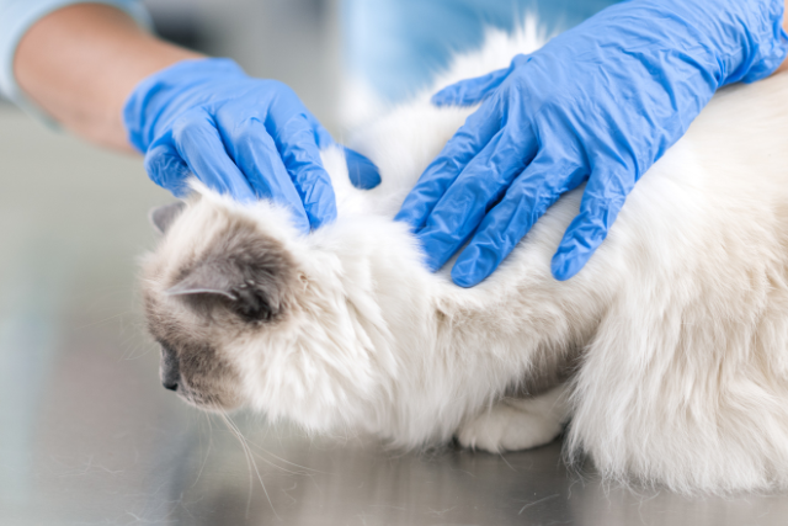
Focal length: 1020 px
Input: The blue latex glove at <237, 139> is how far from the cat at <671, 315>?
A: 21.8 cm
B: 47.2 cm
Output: A
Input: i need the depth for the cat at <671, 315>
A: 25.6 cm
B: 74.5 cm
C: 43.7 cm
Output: C
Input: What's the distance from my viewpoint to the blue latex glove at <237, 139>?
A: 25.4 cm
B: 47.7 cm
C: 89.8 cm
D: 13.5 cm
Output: B
